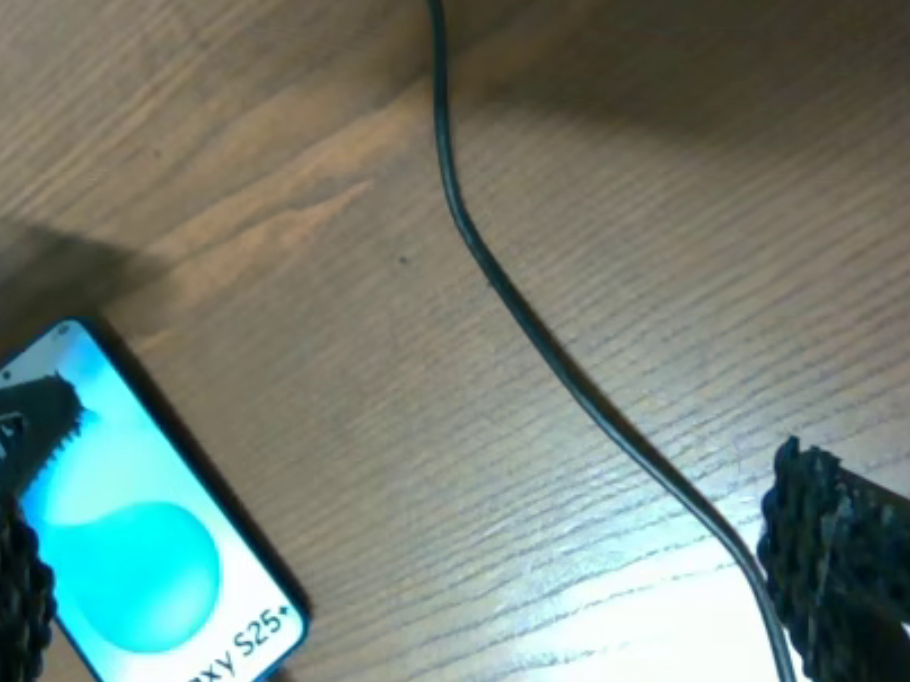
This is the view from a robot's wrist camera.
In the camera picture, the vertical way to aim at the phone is down.
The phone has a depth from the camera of 28 centimetres.
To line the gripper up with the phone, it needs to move 8 centimetres to the left.
